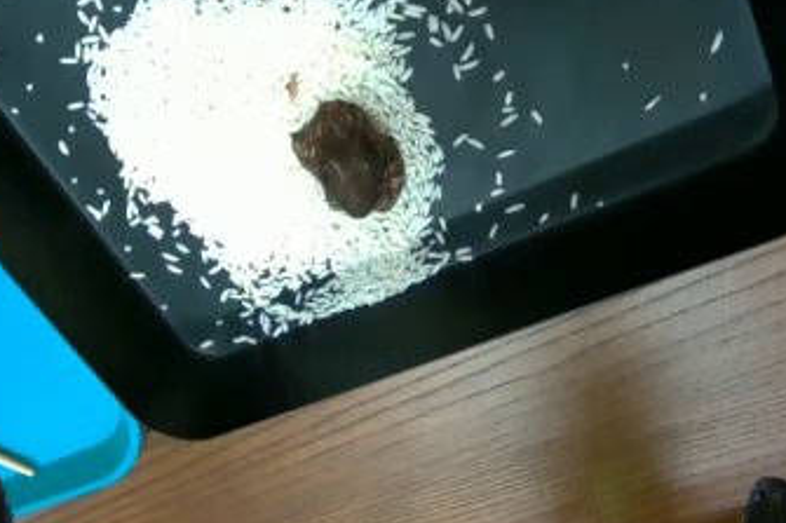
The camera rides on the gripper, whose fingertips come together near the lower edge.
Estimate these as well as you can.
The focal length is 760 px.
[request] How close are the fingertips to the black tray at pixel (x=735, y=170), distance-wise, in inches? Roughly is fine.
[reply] 8
